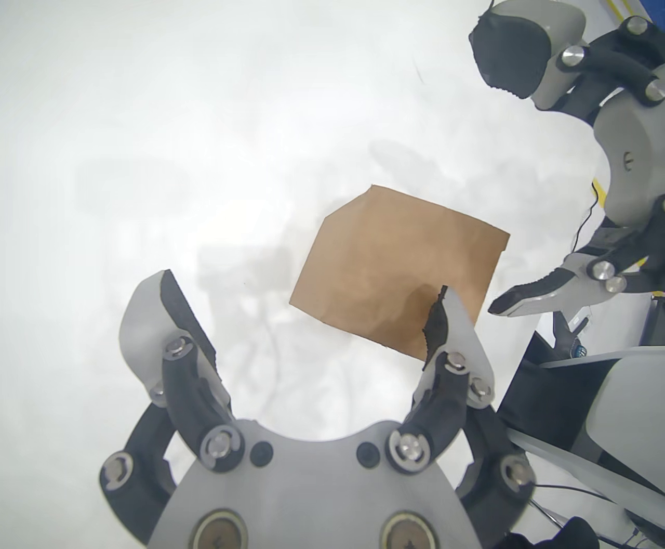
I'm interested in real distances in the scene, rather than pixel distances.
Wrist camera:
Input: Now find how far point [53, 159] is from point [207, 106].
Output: 11.1 centimeters
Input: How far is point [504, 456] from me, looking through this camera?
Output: 6.5 centimeters
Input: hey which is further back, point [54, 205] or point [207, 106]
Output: point [207, 106]
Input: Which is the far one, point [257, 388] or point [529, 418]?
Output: point [529, 418]
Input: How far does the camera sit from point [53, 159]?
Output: 15.1 centimeters
